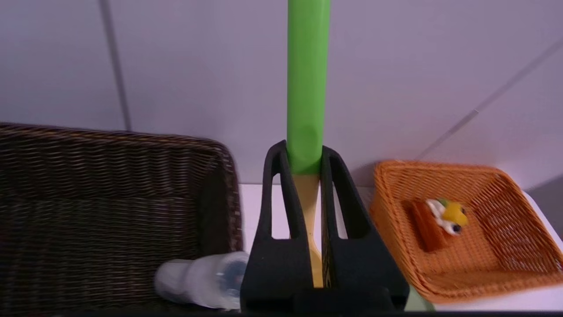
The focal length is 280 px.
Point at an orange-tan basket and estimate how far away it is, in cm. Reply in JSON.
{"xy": [501, 260], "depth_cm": 47.9}
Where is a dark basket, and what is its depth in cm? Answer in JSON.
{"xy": [120, 198], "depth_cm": 35.9}
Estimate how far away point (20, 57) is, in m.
0.219
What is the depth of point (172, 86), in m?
0.263
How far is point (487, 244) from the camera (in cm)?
49.8
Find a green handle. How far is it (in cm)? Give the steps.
Location: (309, 40)
Edges: (287, 86), (325, 87)
Span in the image = √((325 − 287)² + (87 − 86)²) = 38 px
Real span ≈ 1.4 cm
Distance from the camera = focal length × real span / span in the image = 280 × 1.4 / 38 = 10.3 cm
